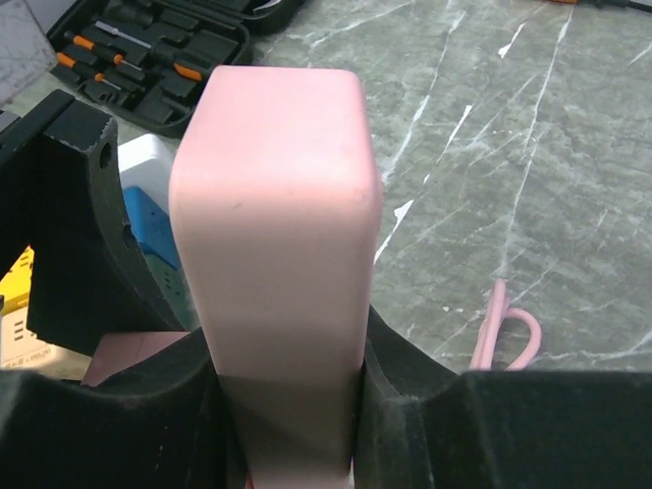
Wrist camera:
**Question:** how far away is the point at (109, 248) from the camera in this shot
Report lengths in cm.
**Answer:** 13.7 cm.

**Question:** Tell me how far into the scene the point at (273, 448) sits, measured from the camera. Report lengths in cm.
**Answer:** 10.6 cm.

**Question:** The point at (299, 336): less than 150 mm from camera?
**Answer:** Yes.

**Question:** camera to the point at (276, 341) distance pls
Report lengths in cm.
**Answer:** 7.9 cm.

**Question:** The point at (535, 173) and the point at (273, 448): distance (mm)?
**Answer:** 349 mm.

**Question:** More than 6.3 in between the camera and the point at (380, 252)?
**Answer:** Yes.

